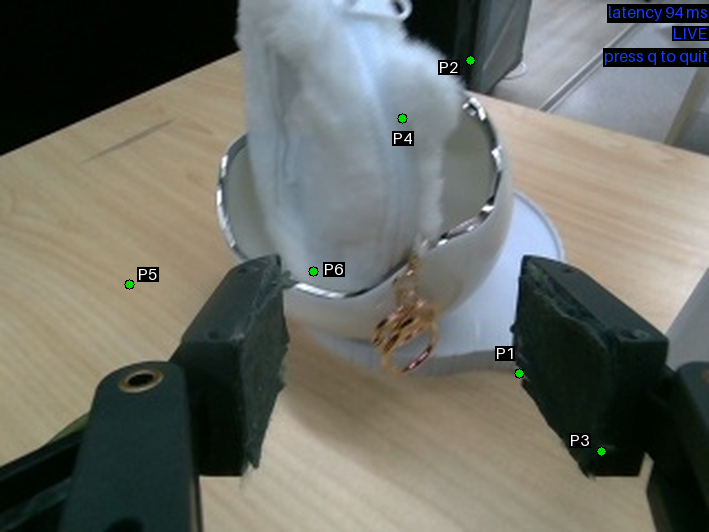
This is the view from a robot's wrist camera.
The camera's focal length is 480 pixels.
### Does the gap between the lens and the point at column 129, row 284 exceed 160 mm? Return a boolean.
True

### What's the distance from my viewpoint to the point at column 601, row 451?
73 mm

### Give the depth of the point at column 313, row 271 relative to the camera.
194 mm

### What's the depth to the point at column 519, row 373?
236 mm

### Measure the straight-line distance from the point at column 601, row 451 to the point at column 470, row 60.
1546 mm

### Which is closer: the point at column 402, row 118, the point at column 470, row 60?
The point at column 402, row 118

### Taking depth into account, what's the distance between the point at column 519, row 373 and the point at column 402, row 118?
151 mm

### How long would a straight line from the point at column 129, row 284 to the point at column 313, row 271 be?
158 mm

